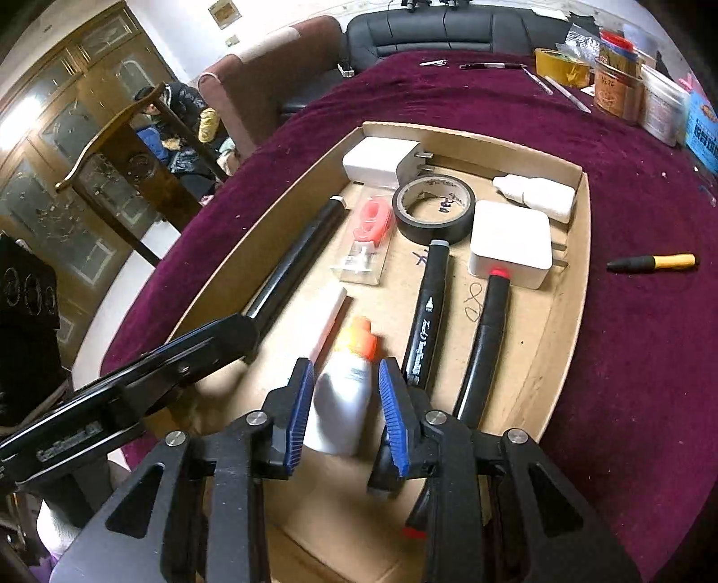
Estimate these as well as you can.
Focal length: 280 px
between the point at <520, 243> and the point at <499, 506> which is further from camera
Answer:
The point at <520, 243>
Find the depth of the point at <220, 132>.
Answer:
132.7 cm
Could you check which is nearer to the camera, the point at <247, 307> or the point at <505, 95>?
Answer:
The point at <247, 307>
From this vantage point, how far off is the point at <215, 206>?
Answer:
29.3 cm
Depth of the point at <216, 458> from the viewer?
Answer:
6.1 cm
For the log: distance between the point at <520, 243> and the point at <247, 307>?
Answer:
19.0 cm
